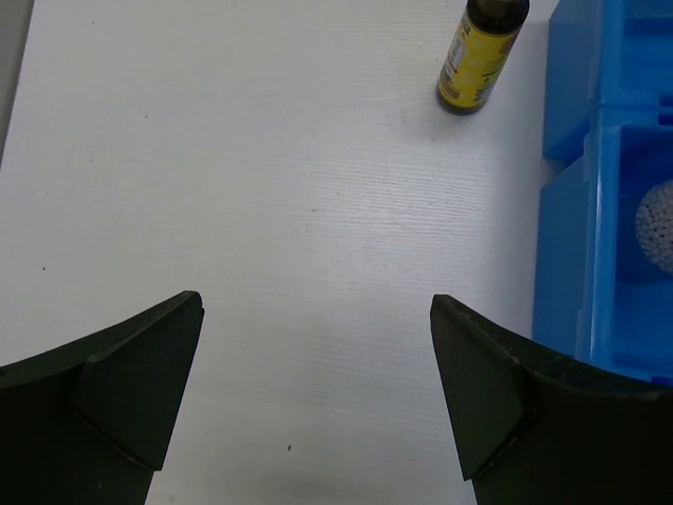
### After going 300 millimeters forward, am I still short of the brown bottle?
no

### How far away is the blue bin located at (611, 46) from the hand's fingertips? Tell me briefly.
roughly 232 millimeters

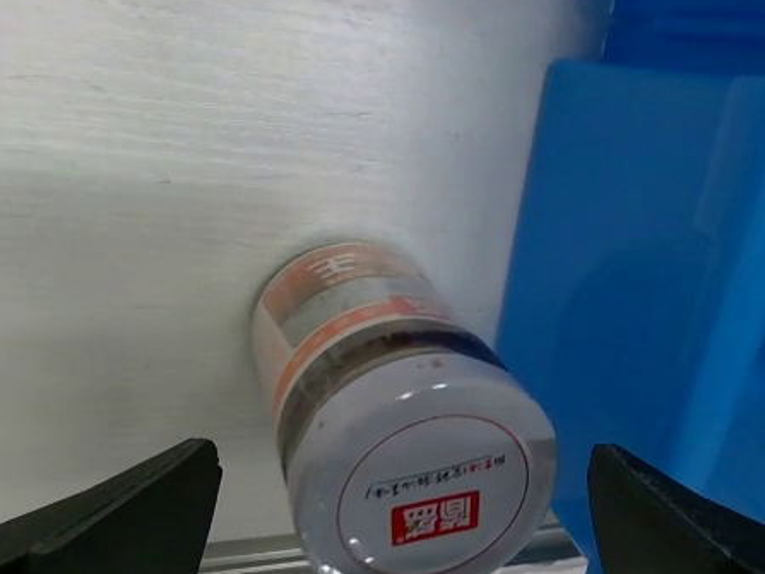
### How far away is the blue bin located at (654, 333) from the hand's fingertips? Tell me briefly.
roughly 63 millimeters

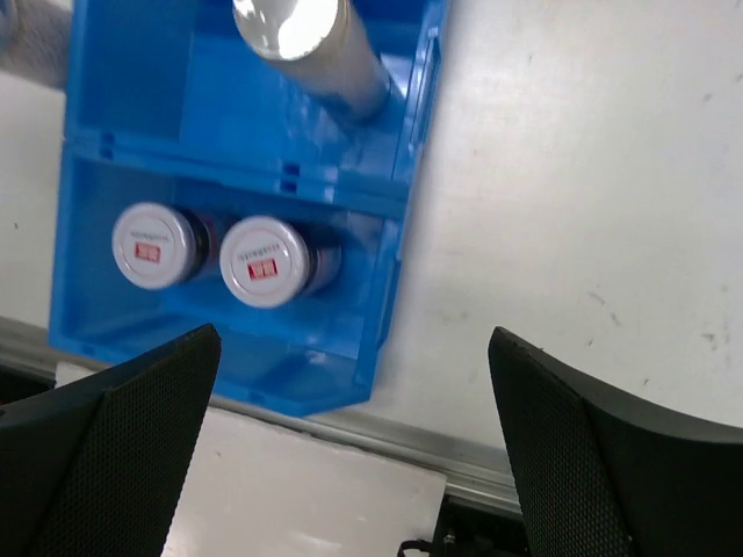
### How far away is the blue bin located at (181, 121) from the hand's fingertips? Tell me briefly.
roughly 346 millimeters

